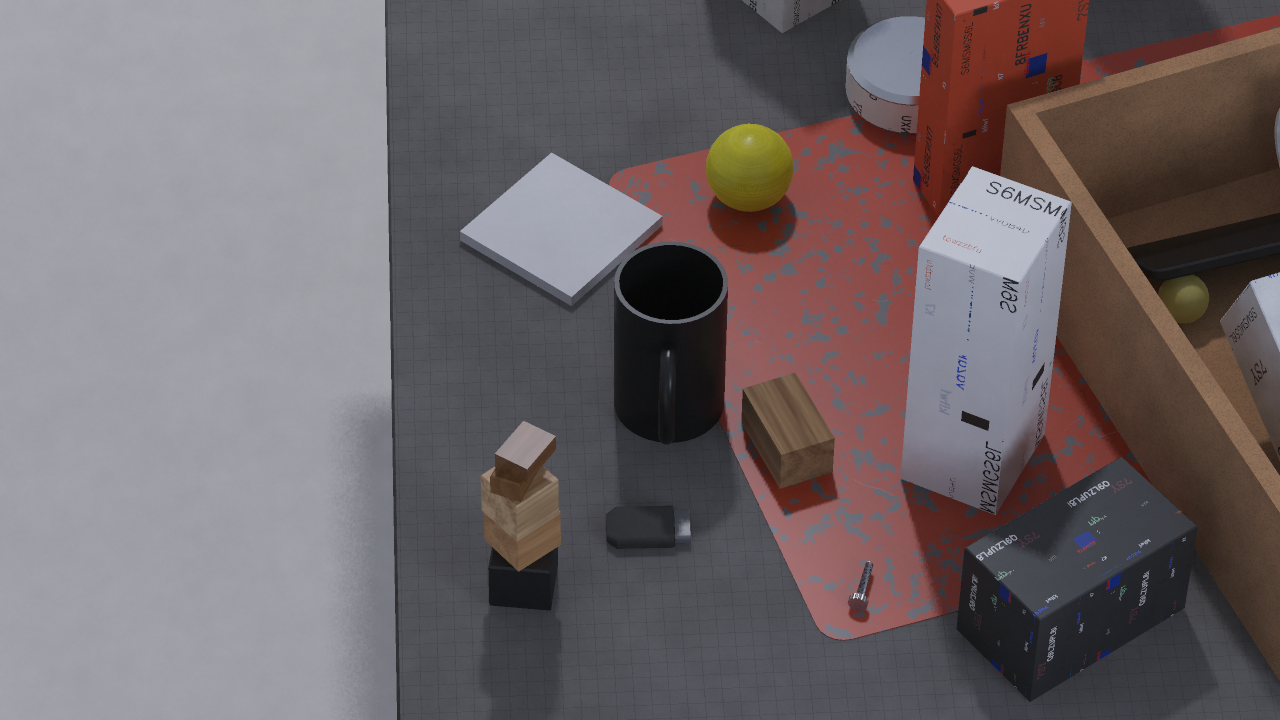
Distance of the tile at (561, 228) from the lens in cm?
Answer:
274
What distance separates the plug at (647, 527) from the camera in cm?
Answer:
257
Is the gap between the camera and the mug at (670, 341) smaller than 170 centimetres? (Y/N)
Answer:
N
Which one is more in the foreground, the spot at pixel (100, 189) or the spot at pixel (1129, 551)?
Answer:
spot at pixel (1129, 551)
Compared with the spot at pixel (276, 477), is the ball at (749, 167) farther from the camera? (Y/N)
Answer:
N
Please tell me the depth of the spot at pixel (1147, 457) as seen from the camera. Report lengths in cm.
Answer:
260
How far does the mug at (670, 341) sit from the plug at (647, 527) in cm?
Answer:
11
Estimate the real-world distance between the tile at (561, 228) and the spot at pixel (1129, 551). Report lengths in cm.
Answer:
47
